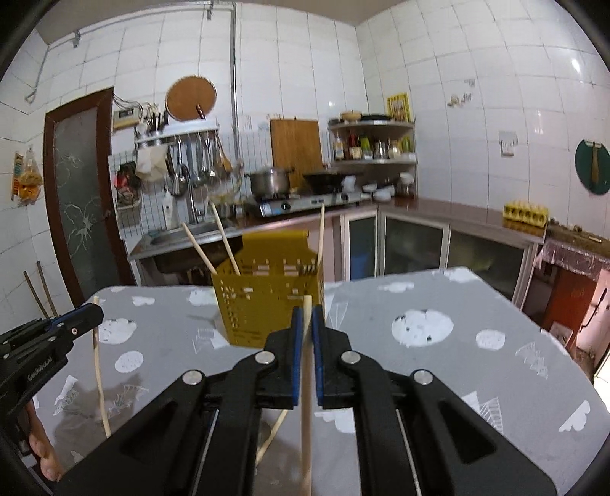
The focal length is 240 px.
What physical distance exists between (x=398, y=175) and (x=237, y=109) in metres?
1.451

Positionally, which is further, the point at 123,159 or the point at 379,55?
the point at 379,55

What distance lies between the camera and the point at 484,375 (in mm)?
216

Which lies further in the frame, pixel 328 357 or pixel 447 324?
pixel 447 324

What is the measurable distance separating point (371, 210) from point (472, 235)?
0.701 m

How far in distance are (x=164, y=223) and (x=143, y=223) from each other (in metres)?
0.164

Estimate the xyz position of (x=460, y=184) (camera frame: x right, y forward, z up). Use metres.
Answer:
(1.174, 1.451, 0.498)

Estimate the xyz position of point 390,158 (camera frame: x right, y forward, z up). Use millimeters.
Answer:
(690, 1731, 755)

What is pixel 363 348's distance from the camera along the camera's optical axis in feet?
1.055

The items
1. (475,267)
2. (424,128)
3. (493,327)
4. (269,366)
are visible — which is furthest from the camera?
(424,128)

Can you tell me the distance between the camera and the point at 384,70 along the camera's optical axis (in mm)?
1661

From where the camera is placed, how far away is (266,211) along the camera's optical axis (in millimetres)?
1230

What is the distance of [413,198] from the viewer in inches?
67.74

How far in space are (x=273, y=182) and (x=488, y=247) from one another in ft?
4.141

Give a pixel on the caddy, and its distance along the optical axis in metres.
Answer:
(263,305), 0.314 metres

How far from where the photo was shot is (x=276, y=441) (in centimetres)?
18.8

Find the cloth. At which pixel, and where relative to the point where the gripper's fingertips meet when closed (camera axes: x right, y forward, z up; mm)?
[477,382], offset (225, 82, -137)

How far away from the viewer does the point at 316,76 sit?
1668 mm

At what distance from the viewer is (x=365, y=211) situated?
150.2cm
